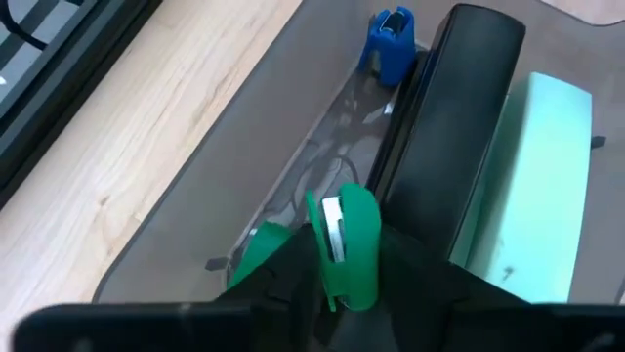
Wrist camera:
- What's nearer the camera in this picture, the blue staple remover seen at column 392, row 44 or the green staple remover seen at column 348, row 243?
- The green staple remover
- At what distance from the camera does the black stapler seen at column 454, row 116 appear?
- Approx. 4.7 in
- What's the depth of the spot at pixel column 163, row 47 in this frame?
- Approx. 7.2 in
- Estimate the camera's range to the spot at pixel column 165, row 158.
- Approx. 6.7 in
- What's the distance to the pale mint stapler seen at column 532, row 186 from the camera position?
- Approx. 4.4 in
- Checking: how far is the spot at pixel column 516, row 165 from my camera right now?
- Approx. 4.6 in
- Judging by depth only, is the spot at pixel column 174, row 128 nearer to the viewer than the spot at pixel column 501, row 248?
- Nope
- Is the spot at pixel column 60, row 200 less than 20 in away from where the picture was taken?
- Yep
